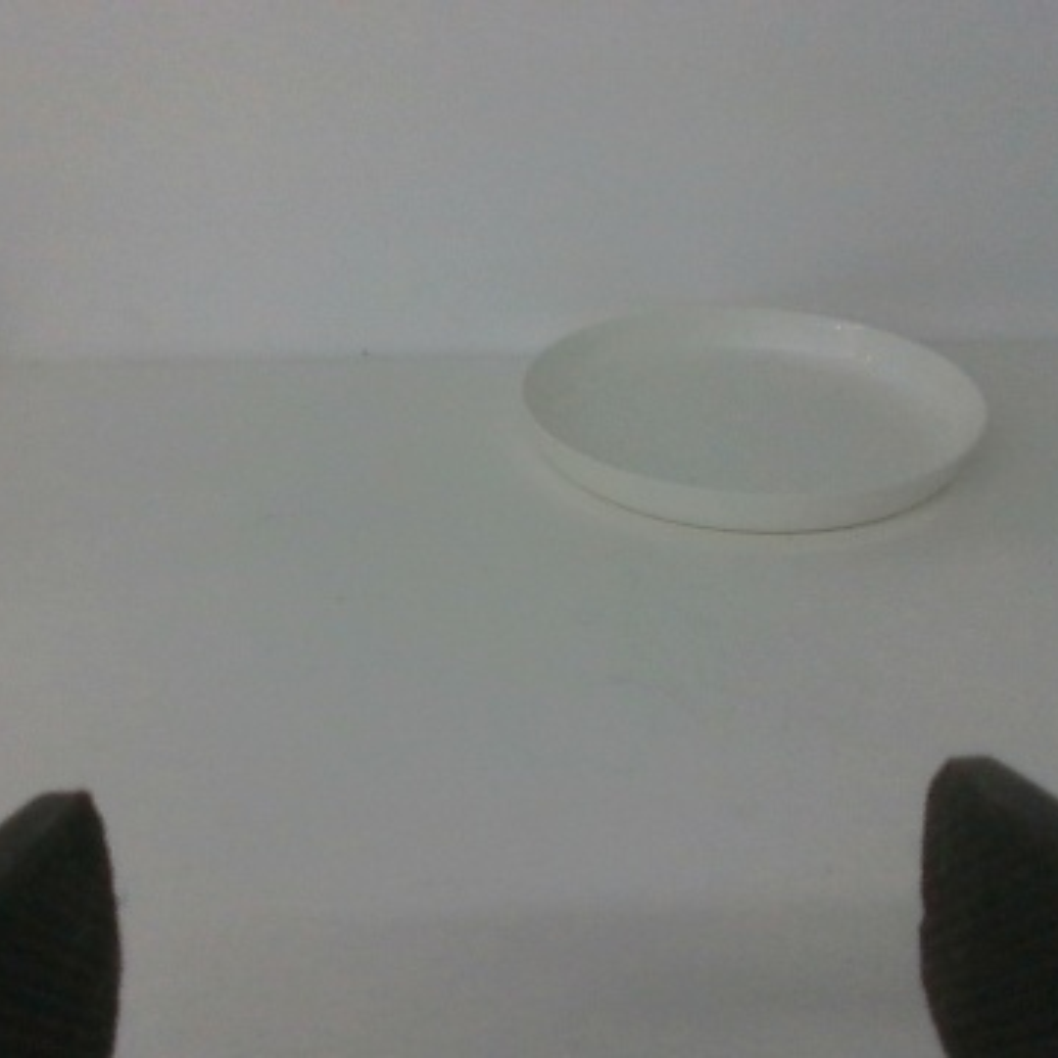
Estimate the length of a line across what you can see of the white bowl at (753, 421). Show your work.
Physical span ≈ 18.0 cm
Edges: (533, 420), (985, 420)
Span in the image = 985 − 533 = 452 px
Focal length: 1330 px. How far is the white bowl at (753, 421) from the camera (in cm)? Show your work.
Distance = focal length × physical span ÷ span in the image = 1330 × 18.0 ÷ 452 = 53.0 cm
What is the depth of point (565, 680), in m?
0.410
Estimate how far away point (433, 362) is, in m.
0.639
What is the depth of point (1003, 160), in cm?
59.8
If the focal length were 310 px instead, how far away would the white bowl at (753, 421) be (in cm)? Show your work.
Distance = focal length × physical span ÷ span in the image = 310 × 18.0 ÷ 452 = 12.3 cm
